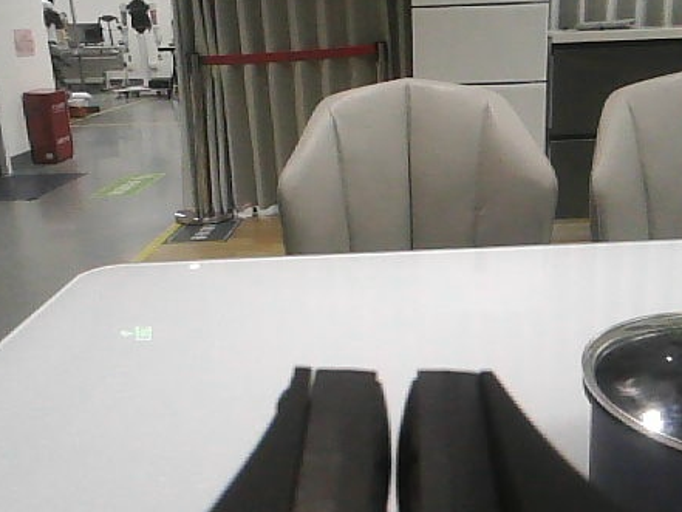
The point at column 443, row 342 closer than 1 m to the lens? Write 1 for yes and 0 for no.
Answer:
1
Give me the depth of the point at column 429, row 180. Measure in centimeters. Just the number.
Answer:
137.0
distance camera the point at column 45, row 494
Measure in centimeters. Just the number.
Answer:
48.9
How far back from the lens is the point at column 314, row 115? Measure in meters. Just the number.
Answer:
1.380
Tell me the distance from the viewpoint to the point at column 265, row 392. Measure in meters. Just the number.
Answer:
0.595
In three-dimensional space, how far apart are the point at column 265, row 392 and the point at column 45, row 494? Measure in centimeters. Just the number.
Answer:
16.7
